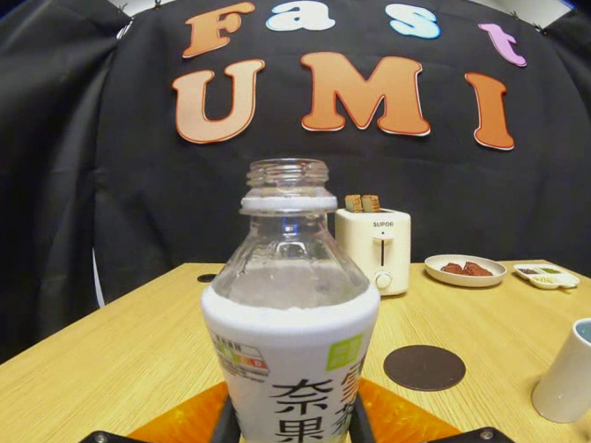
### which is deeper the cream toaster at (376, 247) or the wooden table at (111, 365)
The cream toaster

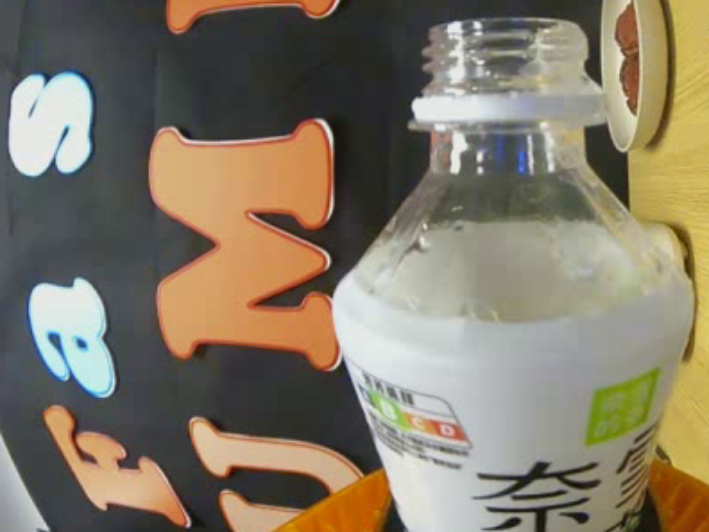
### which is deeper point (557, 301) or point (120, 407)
Point (120, 407)

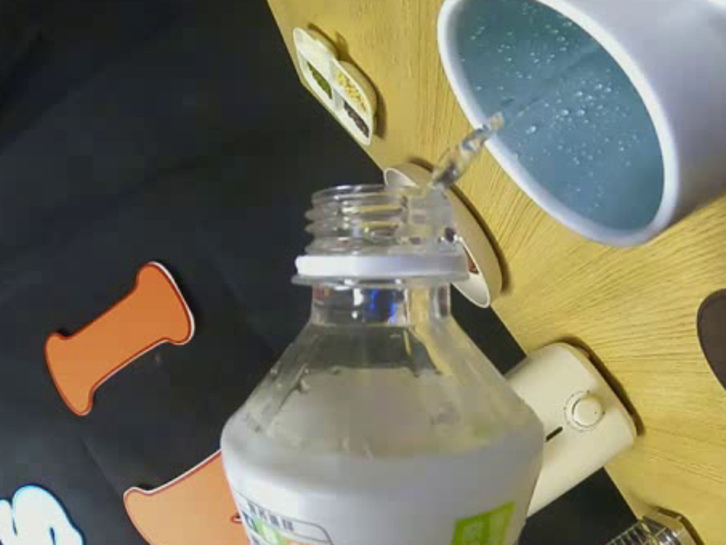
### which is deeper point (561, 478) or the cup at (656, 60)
Point (561, 478)

